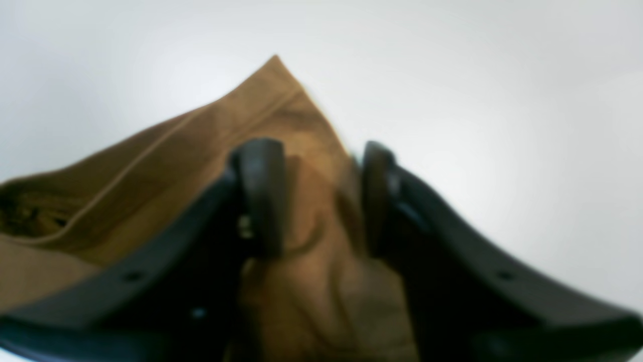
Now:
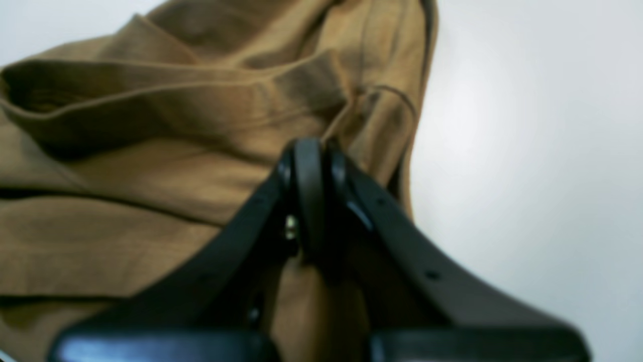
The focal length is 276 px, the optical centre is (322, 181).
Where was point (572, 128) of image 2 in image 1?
out of view
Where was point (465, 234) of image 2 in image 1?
out of view
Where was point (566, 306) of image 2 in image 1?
out of view
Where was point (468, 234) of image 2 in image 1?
out of view
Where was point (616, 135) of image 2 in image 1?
out of view
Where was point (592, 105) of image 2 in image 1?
out of view
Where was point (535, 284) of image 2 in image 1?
out of view
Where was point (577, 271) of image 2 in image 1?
out of view
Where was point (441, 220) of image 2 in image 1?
out of view
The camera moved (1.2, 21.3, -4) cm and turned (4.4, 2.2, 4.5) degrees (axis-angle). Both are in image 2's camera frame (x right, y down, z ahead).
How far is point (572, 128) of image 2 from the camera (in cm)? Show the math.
In image 1: out of view, so can't triangulate
Depth ≈ 12.3 cm
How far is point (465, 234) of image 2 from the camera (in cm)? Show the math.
In image 1: out of view, so can't triangulate
Depth ≈ 11.7 cm
